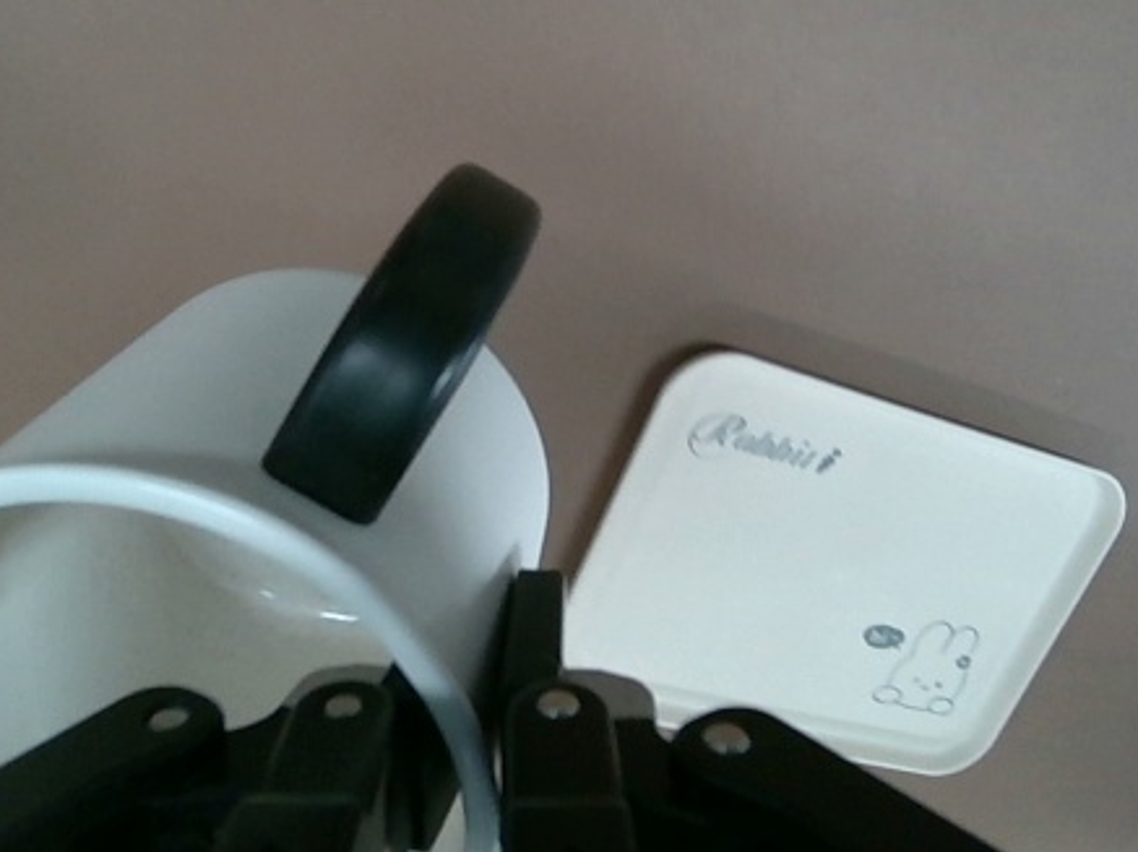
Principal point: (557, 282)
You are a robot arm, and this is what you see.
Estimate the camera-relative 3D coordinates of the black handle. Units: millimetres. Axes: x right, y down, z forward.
(-17, 5, 116)
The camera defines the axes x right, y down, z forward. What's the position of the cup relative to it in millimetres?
(-85, 53, 195)
